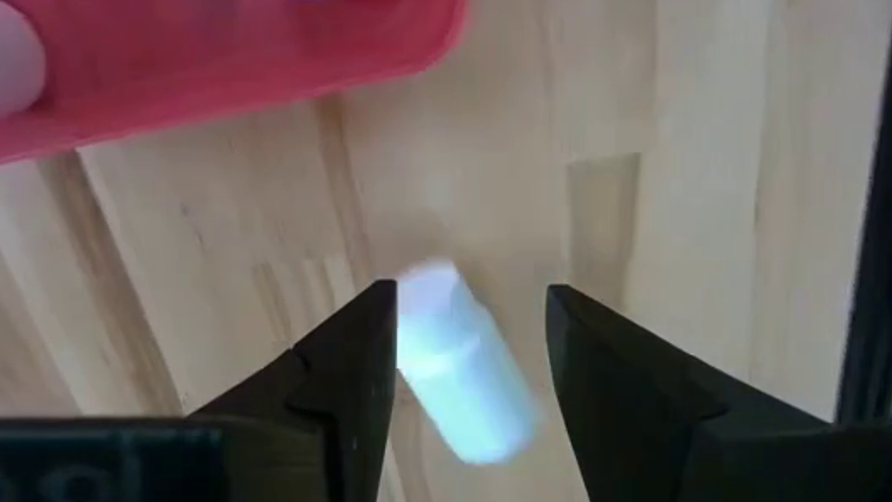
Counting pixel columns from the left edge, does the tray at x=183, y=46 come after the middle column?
No.

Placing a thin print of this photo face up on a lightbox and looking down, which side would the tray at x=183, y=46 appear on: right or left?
Left.

